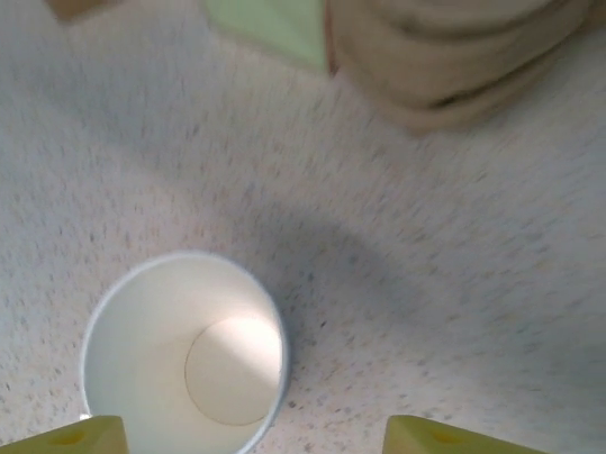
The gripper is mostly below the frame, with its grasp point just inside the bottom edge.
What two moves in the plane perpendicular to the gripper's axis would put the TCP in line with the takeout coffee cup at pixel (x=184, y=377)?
4.0 centimeters left and 10.1 centimeters down
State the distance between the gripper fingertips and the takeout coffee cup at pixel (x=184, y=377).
approx. 17.9 centimeters
